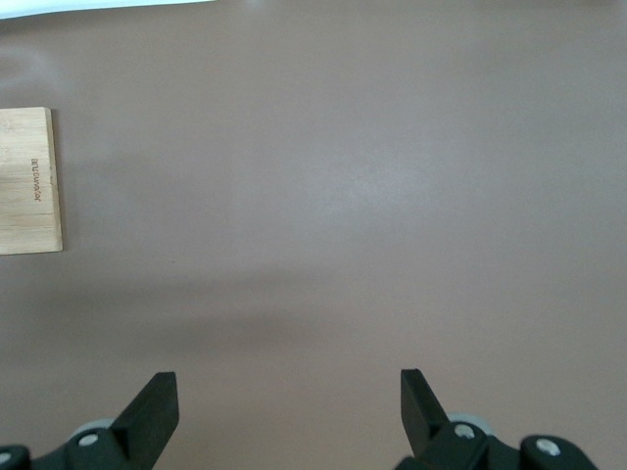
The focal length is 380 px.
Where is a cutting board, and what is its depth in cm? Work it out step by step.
Position in the image: (29, 195)
Edges: (31, 108), (31, 253)
Size in pixels = 253 - 108 = 145 px
Actual size: about 24.0 cm
Distance = focal length * actual size / size in pixels = 380 * 24.0 / 145 = 62.9 cm
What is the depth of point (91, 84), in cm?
63.0
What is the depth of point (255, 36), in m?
0.626
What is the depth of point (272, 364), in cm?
65.1
